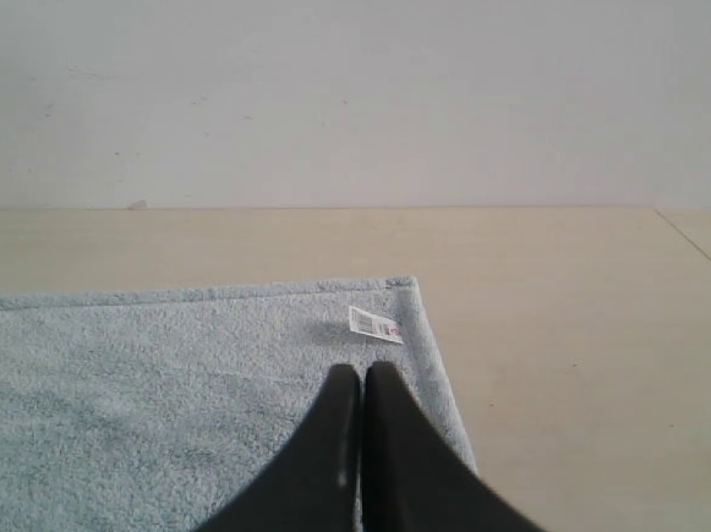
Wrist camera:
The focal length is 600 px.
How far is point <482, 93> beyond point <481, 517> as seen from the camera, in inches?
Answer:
About 21.1 in
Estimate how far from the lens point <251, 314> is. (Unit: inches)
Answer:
About 19.0 in
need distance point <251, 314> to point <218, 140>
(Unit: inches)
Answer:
About 9.1 in
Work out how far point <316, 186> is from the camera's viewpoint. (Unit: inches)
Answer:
About 26.0 in
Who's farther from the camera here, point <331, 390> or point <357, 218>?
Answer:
Point <357, 218>
